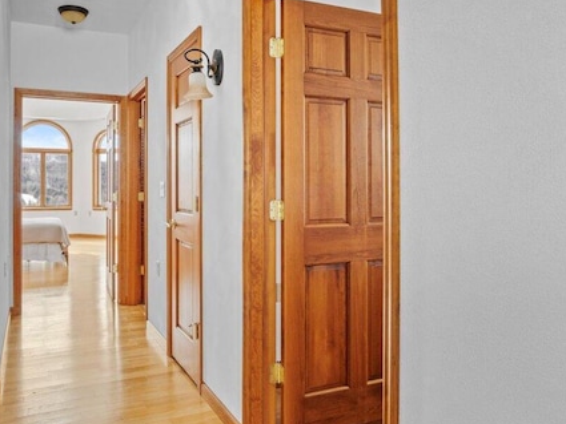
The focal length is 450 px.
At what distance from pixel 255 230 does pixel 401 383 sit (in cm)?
102

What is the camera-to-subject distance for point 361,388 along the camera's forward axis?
7.86ft

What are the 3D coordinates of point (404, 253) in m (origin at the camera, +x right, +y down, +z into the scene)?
(0.32, 0.11, 1.26)

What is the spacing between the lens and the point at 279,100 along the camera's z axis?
2.13m

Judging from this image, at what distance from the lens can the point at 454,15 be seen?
3.53ft

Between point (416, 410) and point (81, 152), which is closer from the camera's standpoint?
point (416, 410)

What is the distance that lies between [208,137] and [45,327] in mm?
2475

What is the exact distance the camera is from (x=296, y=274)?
2.16 m

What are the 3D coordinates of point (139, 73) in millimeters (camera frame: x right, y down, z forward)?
(-1392, -1341, 4192)

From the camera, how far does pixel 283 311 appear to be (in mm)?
2170

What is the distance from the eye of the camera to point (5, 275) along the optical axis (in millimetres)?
3470

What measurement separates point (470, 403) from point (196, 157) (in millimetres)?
2059

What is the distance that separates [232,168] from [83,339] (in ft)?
7.30

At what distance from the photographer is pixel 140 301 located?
15.4ft

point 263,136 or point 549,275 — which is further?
point 263,136

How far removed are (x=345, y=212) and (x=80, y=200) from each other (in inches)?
371

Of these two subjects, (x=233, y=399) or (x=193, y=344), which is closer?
(x=233, y=399)

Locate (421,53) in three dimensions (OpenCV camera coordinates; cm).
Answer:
(34, -40, 117)

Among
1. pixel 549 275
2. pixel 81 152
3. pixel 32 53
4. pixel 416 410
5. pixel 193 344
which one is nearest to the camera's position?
pixel 549 275

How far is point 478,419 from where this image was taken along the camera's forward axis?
107cm

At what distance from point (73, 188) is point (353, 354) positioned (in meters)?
9.54

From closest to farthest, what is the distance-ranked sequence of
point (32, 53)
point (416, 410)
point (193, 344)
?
point (416, 410)
point (193, 344)
point (32, 53)

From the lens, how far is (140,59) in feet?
13.5
